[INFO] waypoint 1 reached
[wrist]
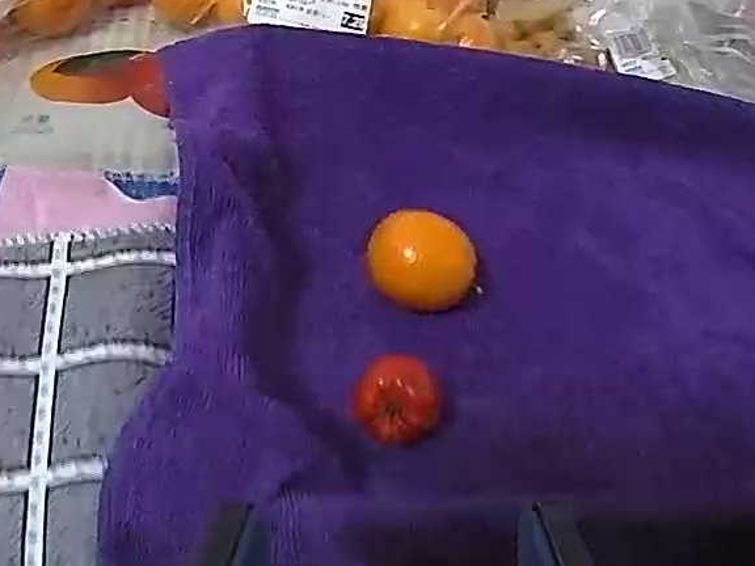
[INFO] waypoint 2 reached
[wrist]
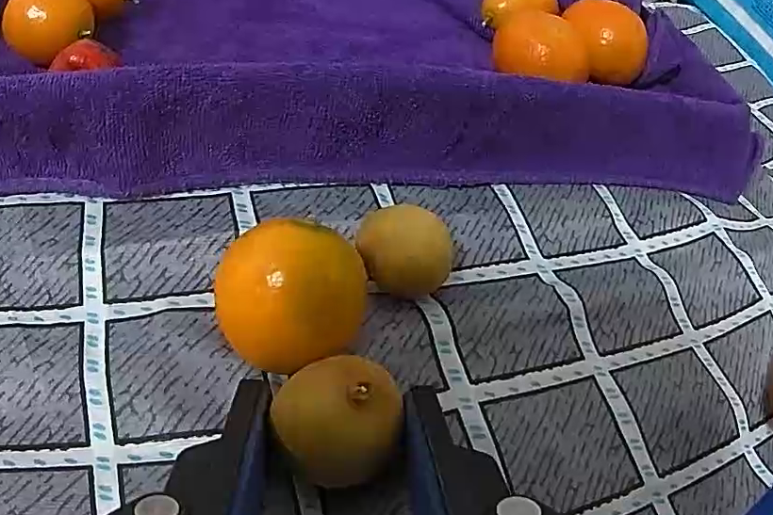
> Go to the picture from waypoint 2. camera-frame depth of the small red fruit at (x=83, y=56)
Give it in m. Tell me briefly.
Its depth is about 0.16 m.
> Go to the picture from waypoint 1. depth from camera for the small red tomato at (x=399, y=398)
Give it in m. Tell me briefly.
Approximately 0.22 m.
